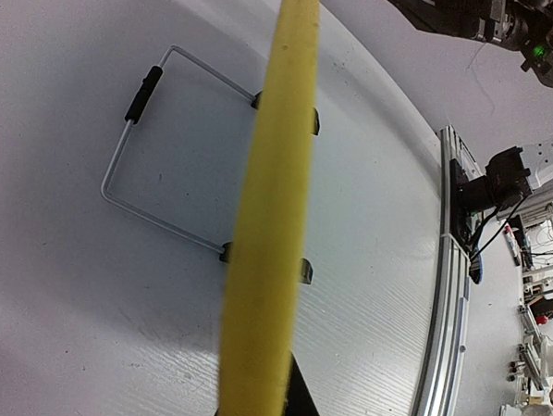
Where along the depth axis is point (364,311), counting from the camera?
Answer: 30.4 centimetres
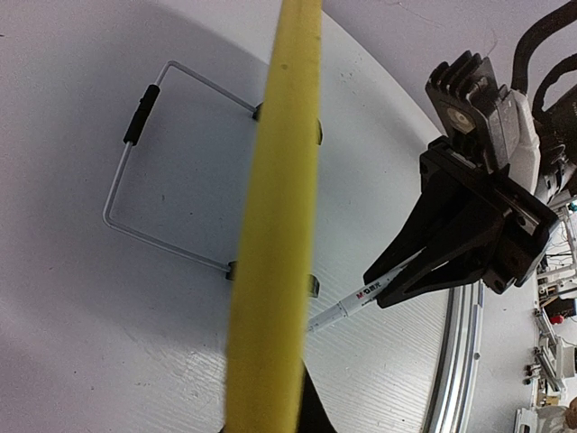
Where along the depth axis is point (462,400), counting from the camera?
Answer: 31.7 centimetres
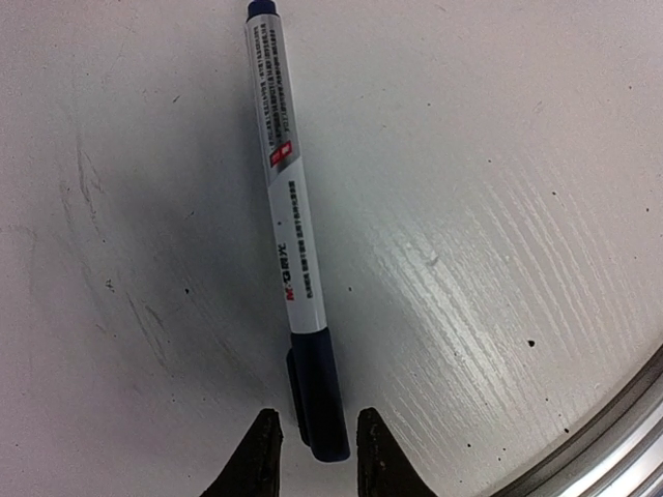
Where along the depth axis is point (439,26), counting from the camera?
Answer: 9.5 centimetres
